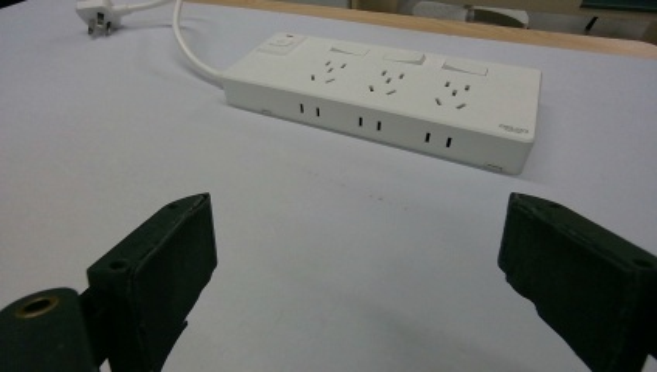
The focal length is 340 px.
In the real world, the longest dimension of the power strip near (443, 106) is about 21 cm.
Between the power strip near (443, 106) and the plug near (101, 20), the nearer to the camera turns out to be the power strip.
